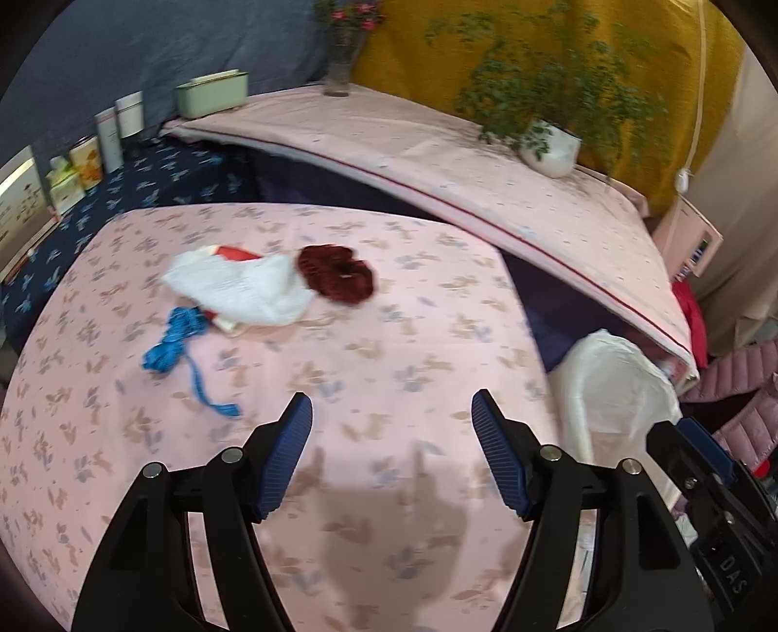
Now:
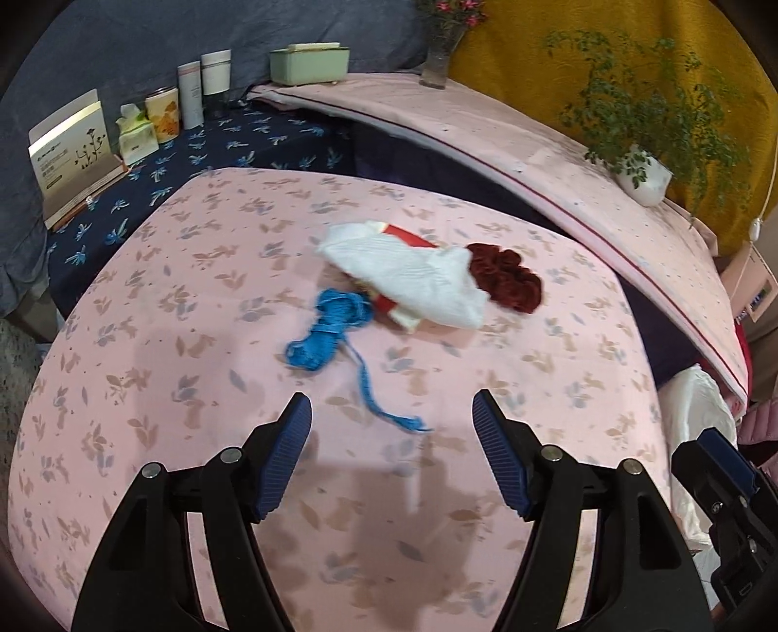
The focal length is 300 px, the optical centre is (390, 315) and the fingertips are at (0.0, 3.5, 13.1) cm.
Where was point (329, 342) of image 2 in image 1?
[172, 349]
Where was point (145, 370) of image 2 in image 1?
[68, 387]
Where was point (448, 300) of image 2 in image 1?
[248, 303]
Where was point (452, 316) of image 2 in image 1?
[253, 316]
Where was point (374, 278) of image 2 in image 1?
[194, 295]
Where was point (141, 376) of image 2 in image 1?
[66, 392]
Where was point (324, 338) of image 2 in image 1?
[167, 347]
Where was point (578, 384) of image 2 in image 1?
[415, 367]
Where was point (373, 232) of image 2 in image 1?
[203, 256]
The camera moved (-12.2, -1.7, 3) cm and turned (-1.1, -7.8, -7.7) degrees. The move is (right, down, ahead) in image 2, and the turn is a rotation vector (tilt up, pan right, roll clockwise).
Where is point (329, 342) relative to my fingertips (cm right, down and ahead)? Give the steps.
In image 1: (172, 349)
Lens distortion: too large to triangulate
Estimated depth ≈ 20.4 cm
Right of the camera = (x - centre x) * depth / focal length = (329 - 390) * 20.4 / 300 = -4.1 cm
Down from the camera = (y - centre y) * depth / focal length = (342 - 315) * 20.4 / 300 = 1.8 cm
Offset = (right, down, depth) - fingertips = (-4.1, 1.8, 20.4) - (0.0, 3.5, 13.1) = (-4.1, -1.7, 7.3) cm
Would closing now pinch that exact spot? no
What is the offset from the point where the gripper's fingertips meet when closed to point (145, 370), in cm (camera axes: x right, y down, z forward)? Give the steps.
In image 1: (68, 387)
Lens distortion: large, but it mostly cancels out here
Without the rotation = (68, 387) rotated by (1.1, 7.8, 7.7) degrees = (141, 337)
Disparity in y = 337 - 370 = -33 px
Pixels from centre = 337 - 315 = 22 px
Depth = (focal length * move down - pixels from centre * move ahead) / disparity = (300 * (-1.7) - 22 * 3) / (-33) = (-510 - 66) / (-33) = -576 / (-33) = 17.5 cm
Right of the camera ≈ -19.3 cm
Down from the camera ≈ 4.4 cm
Offset = (right, down, depth) - fingertips = (-19.3, 4.4, 17.5) - (0.0, 3.5, 13.1) = (-19.3, 0.9, 4.4) cm
Would closing now pinch that exact spot? no
